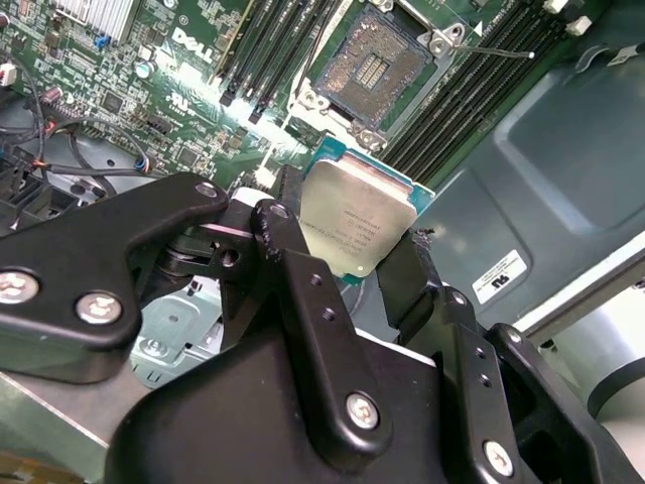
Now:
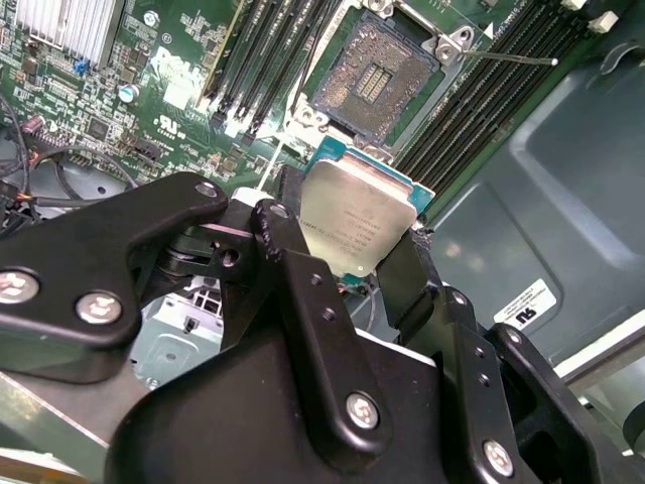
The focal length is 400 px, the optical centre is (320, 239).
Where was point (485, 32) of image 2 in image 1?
[475, 30]
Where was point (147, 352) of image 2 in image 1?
[150, 313]
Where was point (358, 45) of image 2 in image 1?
[359, 36]
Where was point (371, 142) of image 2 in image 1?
[367, 127]
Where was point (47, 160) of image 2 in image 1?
[62, 131]
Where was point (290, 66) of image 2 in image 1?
[297, 51]
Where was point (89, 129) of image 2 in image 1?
[104, 102]
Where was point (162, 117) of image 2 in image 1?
[174, 94]
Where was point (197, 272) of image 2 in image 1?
on the gripper
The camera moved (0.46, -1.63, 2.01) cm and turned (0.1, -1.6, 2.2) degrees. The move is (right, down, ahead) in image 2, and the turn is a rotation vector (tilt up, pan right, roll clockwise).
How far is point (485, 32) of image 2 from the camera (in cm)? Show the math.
Same point in image 1: (475, 30)
Lens distortion: small
With the camera's turn undone = (475, 30) rotated by (-0.1, 1.6, -2.2) degrees = (480, 23)
Parallax in y = 23 - 32 = -9 px, too small to triangulate
Depth by eye ≈ 21.4 cm
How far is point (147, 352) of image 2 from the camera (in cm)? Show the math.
Same point in image 1: (150, 313)
Lens distortion: small
With the camera's turn undone = (150, 313) rotated by (-0.1, 1.6, -2.2) degrees = (166, 319)
Parallax in y = 319 - 352 = -33 px
Pixels from centre = 319 - 239 = 80 px
Depth = (focal length · move down - pixels from centre · move ahead) / parallax = (400 · (-1.63) - 80 · 2.01) / (-33) = (-652 - 160.8) / (-33) = -812.8 / (-33) = 24.6 cm
